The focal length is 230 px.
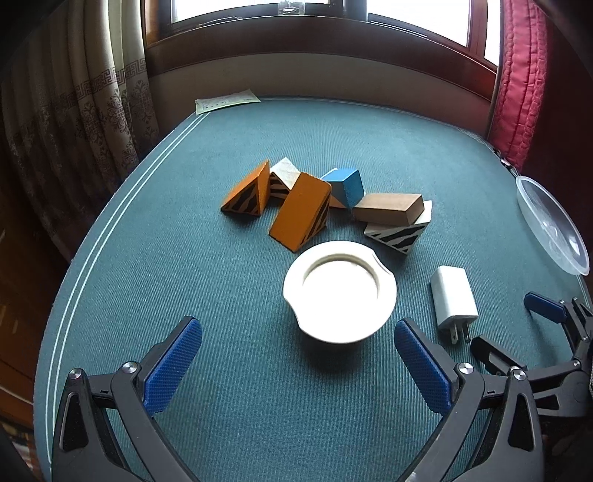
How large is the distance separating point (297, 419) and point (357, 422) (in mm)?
36

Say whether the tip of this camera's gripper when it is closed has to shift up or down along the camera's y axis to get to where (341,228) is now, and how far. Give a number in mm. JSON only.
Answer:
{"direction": "up", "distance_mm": 55}

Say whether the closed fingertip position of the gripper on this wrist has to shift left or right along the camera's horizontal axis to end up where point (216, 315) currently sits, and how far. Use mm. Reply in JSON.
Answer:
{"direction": "left", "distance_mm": 54}

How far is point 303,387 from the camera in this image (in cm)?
11.7

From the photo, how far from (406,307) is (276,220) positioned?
123mm

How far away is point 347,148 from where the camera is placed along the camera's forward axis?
293 millimetres

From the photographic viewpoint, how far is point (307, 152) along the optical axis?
0.28m

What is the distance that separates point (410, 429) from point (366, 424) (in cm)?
3.1

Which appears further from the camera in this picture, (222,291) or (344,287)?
(222,291)

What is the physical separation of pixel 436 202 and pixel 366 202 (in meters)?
0.11

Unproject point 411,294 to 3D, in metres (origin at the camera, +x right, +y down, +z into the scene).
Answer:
(0.088, 0.033, 0.156)

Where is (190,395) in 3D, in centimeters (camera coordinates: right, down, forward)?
(-6.5, 8.9, 10.9)

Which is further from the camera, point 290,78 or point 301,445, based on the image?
point 290,78

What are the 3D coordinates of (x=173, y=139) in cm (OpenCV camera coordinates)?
(-21.5, -19.5, 32.2)

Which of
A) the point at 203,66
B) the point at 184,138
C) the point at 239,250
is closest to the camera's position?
the point at 239,250

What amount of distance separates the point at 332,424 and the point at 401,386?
0.162ft

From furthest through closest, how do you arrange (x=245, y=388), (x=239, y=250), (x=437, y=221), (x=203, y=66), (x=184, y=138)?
(x=203, y=66) > (x=184, y=138) > (x=437, y=221) > (x=239, y=250) > (x=245, y=388)

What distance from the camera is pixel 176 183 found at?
237mm

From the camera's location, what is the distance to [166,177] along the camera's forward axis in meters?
0.25

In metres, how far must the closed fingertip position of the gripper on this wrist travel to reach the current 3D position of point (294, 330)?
0.02

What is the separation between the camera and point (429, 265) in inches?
6.80

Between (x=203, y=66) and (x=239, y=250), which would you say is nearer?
(x=239, y=250)

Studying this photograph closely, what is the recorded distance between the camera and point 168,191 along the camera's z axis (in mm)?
229

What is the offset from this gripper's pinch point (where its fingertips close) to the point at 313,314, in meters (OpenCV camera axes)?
(0.010, 0.001, -0.007)

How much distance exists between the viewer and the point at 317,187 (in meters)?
0.17

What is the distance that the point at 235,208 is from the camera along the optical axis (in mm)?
200

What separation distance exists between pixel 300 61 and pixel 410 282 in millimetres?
580
